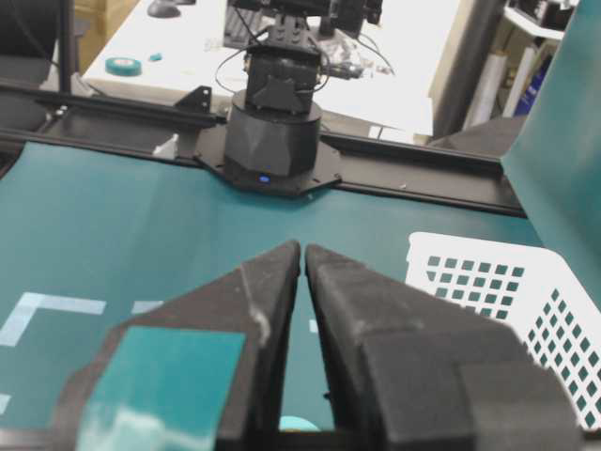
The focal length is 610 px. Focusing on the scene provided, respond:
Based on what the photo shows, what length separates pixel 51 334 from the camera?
1.706 ft

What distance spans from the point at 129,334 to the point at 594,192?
694 mm

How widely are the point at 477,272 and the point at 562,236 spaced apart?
25.6 centimetres

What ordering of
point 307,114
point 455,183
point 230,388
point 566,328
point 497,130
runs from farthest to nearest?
point 497,130 > point 455,183 > point 307,114 > point 566,328 > point 230,388

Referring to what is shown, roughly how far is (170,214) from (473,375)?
0.660 meters

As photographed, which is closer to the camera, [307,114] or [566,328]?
[566,328]

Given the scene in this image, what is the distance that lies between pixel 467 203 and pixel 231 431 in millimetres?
833

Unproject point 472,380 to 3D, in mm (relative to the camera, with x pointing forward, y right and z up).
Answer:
(79, 23, -19)

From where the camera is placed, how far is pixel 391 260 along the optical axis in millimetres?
713

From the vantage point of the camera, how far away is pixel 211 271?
25.05 inches

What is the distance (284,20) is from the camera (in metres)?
0.736

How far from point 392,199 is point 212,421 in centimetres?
78.8

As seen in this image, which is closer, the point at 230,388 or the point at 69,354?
the point at 230,388

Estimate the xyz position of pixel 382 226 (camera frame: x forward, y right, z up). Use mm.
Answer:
(778, 110, 9)

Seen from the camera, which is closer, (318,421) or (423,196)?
(318,421)

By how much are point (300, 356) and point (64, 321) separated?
0.210m

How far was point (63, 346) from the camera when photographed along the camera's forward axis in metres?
0.511

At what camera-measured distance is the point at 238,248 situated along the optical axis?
0.679 meters

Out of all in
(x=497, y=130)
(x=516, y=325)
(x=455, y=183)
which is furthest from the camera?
(x=497, y=130)

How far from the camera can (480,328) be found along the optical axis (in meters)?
0.090

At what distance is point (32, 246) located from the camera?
0.618 meters

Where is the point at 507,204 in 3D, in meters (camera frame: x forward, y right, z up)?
(0.896, 0.310, 0.044)

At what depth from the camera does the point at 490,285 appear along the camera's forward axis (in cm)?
56.5
